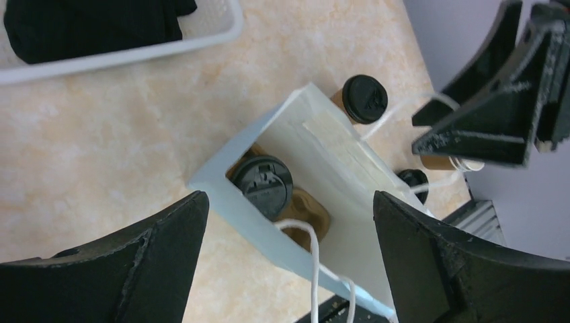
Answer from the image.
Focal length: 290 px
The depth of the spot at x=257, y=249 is 489mm.
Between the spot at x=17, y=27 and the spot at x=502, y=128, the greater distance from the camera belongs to the spot at x=17, y=27.
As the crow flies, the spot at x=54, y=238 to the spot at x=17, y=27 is 255mm.
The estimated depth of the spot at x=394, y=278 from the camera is 119mm.
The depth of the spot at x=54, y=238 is 375mm.
